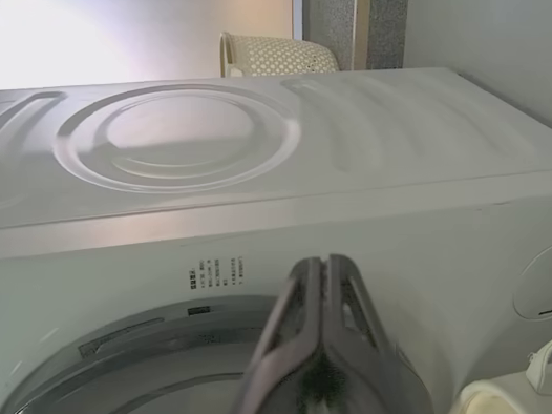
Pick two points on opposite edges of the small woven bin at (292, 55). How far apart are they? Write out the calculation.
Physical size ≈ 26.8 cm
Edge pixels: (220, 55), (334, 55)
Size in pixels = 334 − 220 = 114 px
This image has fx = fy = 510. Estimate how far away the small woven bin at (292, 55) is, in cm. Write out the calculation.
Depth = focal length × physical size / size in pixels = 510 × 26.8 / 114 = 119.9 cm
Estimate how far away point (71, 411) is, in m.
0.459
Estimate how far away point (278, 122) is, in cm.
64.5
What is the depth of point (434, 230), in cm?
50.8
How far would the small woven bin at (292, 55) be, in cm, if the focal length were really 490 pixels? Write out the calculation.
Depth = focal length × physical size / size in pixels = 490 × 26.8 / 114 = 115.2 cm
